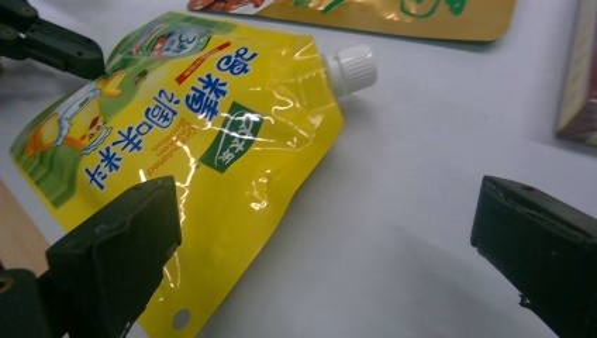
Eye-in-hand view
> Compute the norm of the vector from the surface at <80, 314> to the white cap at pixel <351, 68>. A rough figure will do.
Roughly 13 cm.
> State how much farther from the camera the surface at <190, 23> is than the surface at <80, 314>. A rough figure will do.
Roughly 13 cm.
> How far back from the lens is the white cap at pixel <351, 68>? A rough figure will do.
Roughly 14 cm.
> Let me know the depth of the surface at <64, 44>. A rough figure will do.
Roughly 19 cm.
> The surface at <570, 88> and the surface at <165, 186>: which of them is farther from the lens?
The surface at <570, 88>.
